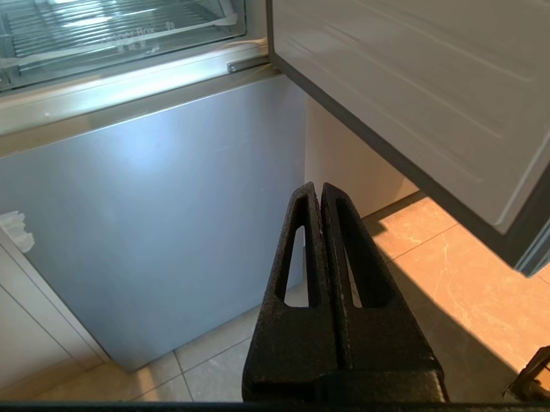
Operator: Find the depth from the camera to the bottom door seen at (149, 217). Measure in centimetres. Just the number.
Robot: 76.8
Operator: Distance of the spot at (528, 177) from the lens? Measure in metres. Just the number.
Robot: 0.333
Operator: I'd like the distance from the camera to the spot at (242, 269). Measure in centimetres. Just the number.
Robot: 103.7
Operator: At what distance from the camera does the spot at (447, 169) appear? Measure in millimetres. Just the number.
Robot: 418
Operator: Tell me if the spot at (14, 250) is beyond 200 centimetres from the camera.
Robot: nope
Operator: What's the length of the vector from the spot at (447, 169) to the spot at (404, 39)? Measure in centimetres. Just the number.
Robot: 15.1
